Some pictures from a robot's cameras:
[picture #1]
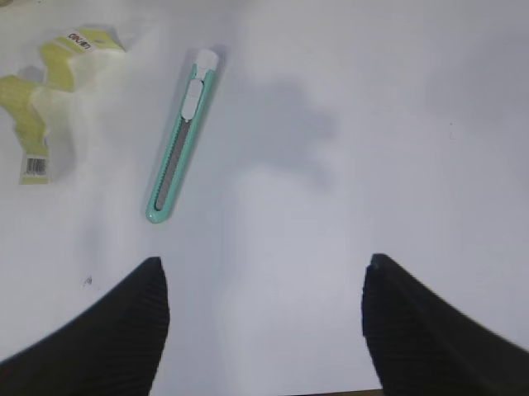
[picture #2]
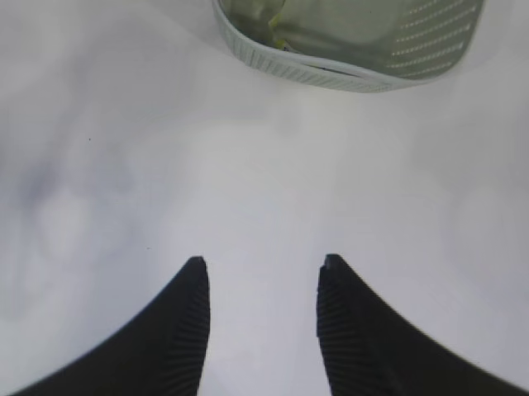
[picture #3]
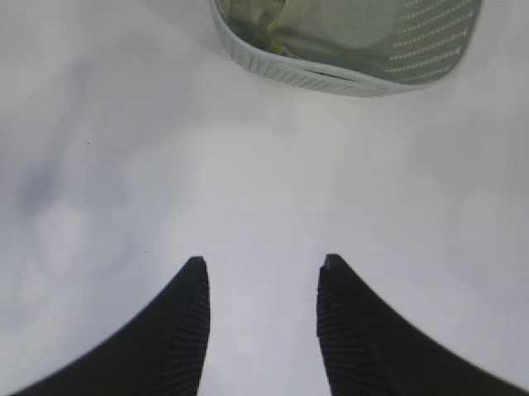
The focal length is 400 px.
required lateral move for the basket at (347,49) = right
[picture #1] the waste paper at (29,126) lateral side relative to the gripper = left
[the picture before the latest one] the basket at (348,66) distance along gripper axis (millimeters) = 121
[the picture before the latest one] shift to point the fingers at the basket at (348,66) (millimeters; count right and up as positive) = [48, 40]
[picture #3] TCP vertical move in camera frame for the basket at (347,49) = up
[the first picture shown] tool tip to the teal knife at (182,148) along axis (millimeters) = 170
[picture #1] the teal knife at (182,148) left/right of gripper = left
